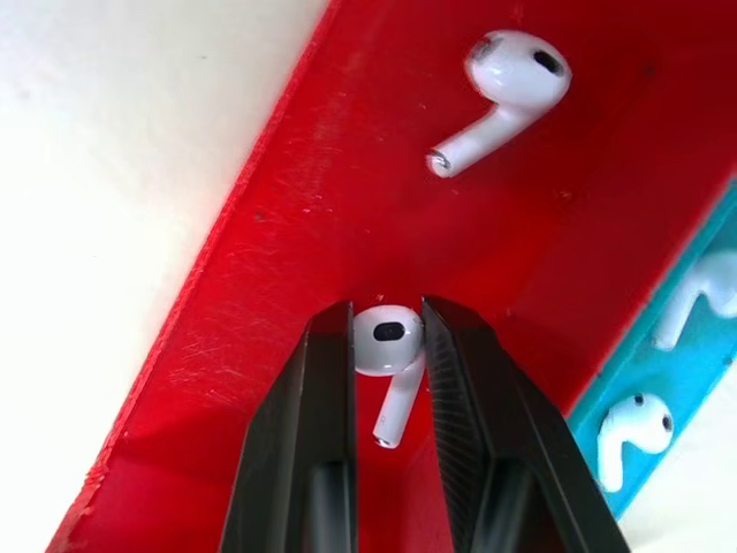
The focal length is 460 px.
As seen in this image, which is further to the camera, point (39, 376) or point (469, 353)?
point (39, 376)

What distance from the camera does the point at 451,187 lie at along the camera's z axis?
0.363 feet

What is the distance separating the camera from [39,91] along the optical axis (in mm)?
95

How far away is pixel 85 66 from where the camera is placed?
0.095 m

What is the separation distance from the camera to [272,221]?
106mm

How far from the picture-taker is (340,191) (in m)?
0.107

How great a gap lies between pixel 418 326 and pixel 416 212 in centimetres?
3.0

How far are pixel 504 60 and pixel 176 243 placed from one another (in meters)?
0.083

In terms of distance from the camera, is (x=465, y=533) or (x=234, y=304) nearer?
(x=465, y=533)

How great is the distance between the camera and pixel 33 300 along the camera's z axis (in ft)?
0.357

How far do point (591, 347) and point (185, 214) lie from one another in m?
0.095

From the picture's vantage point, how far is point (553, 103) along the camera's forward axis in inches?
3.80

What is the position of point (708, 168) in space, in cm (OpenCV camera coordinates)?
(6.8, -2.1, 8.7)

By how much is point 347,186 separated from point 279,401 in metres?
0.056

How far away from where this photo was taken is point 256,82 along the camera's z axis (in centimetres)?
9.9

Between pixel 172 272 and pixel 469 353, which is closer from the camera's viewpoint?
pixel 469 353

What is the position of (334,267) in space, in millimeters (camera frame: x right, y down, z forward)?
(-7, -2, 112)

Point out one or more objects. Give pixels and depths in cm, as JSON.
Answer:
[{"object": "red tray", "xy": [288, 232], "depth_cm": 10.7}]
